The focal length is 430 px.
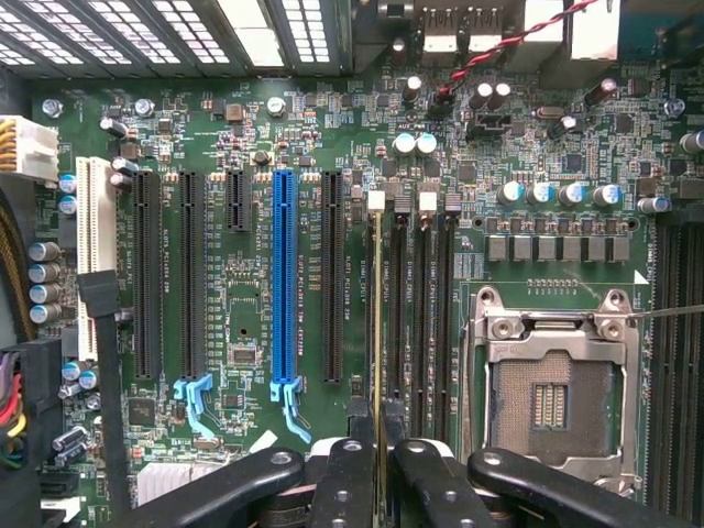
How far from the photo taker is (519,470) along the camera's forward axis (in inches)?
3.54

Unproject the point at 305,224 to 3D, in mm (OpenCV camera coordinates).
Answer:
(-20, -20, 190)

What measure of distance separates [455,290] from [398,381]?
1.84 inches

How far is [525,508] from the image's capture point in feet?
0.286

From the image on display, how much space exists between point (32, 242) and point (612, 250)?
25.3 cm

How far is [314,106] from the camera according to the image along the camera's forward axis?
0.189 meters

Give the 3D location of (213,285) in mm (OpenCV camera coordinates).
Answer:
(-61, 7, 193)

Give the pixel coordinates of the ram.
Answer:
(378, 329)

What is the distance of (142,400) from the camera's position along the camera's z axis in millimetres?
196

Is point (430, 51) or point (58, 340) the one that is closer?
point (430, 51)

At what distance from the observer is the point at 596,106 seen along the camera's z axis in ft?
0.607

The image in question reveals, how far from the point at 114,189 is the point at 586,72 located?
0.202 metres

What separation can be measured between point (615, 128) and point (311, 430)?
0.188 meters

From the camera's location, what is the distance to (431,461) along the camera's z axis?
0.096 m

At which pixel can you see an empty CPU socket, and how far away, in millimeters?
(556,402), 188 millimeters

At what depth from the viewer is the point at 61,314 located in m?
0.195

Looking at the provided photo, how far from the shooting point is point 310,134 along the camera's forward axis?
18.9cm
